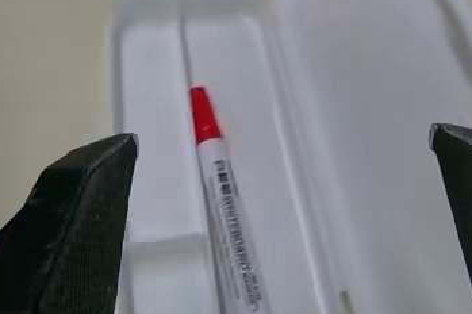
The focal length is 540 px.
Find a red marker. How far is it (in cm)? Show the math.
Location: (246, 301)
Endpoints: (213, 233), (246, 224)
Size in pixels = √((246 - 213)² + (233 - 224)²) = 34 px
Physical size ≈ 1.4 cm
Depth = focal length × physical size / size in pixels = 540 × 1.4 / 34 = 22.2 cm
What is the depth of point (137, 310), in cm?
20.8
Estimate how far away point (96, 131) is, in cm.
25.4
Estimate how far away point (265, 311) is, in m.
0.205
